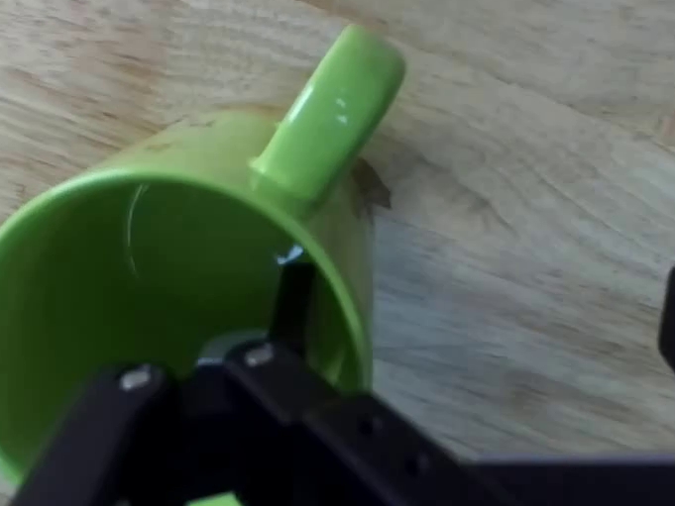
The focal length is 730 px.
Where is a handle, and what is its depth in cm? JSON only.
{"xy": [332, 119], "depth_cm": 15.0}
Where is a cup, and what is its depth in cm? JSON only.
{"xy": [125, 272], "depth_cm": 23.4}
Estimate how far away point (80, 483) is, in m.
0.088
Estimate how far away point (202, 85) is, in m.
0.228
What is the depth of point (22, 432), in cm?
16.0
